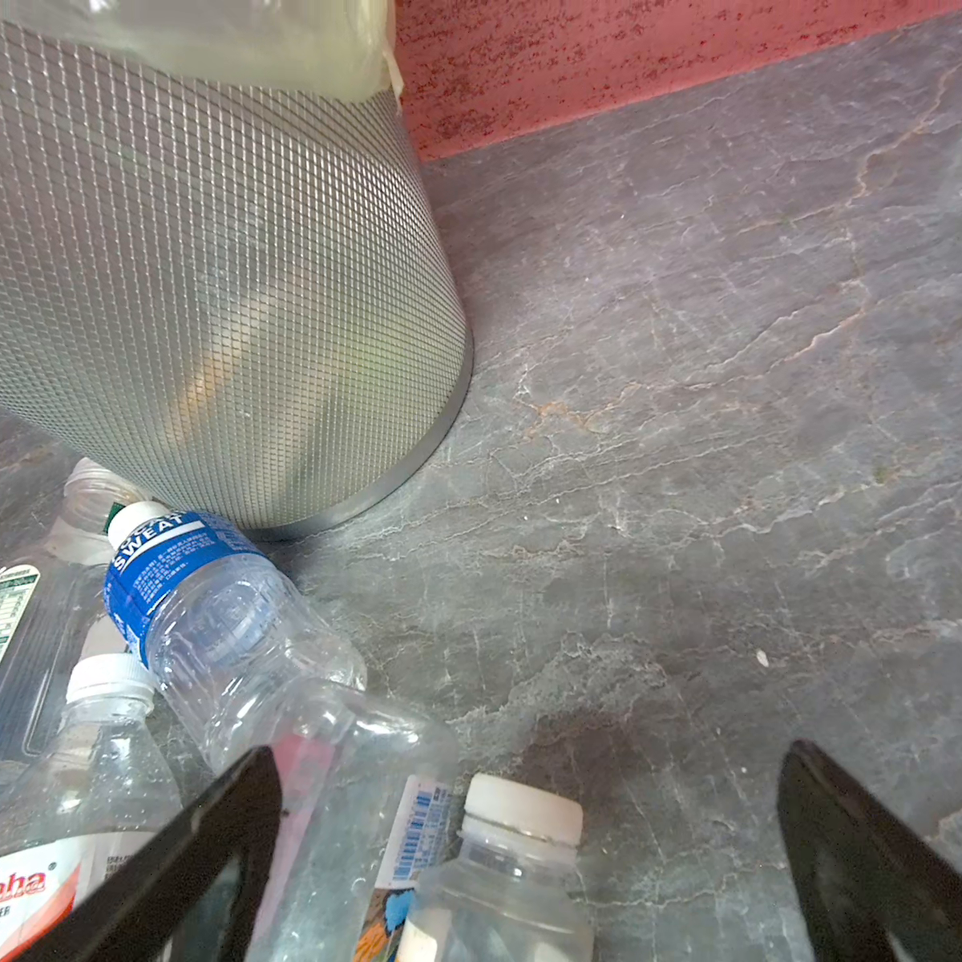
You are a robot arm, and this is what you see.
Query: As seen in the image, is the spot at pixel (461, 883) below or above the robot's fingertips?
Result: below
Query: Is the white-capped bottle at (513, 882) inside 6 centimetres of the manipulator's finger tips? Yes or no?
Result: no
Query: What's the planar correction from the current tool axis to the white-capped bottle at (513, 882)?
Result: left by 0.1 centimetres, down by 9.4 centimetres
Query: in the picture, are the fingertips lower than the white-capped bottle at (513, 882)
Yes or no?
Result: no
